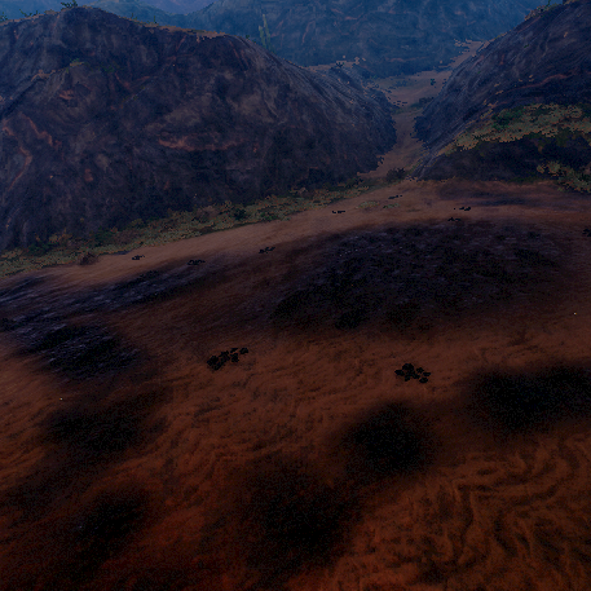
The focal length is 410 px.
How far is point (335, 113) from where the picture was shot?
30363 mm

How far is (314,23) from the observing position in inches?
2129

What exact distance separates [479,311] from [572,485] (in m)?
4.49

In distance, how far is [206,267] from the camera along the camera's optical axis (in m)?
14.5

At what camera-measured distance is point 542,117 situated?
20.0 metres

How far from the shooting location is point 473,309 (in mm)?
8005

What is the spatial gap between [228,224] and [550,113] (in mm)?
16407

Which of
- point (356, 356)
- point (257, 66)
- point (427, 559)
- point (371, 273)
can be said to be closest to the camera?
point (427, 559)

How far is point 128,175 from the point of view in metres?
24.9

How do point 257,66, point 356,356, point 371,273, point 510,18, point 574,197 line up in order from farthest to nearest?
point 510,18, point 257,66, point 574,197, point 371,273, point 356,356

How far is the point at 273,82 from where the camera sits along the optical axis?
93.6 feet

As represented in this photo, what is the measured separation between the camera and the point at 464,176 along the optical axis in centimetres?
1928

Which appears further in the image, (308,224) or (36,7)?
(36,7)

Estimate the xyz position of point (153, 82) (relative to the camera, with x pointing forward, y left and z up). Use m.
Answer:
(27.93, 8.57, 12.88)

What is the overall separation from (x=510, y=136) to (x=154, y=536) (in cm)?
2107

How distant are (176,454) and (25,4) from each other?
90.6 meters

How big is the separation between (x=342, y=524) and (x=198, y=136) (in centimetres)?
2573

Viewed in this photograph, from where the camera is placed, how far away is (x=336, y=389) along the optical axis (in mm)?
6235

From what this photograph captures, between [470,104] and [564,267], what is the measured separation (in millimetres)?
20906

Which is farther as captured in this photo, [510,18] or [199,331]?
[510,18]

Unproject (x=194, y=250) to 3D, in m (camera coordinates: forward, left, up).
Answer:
(17.12, 3.92, 1.68)

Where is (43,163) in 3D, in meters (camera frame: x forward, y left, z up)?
(25.74, 14.14, 7.24)

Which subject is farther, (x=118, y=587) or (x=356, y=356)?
(x=356, y=356)
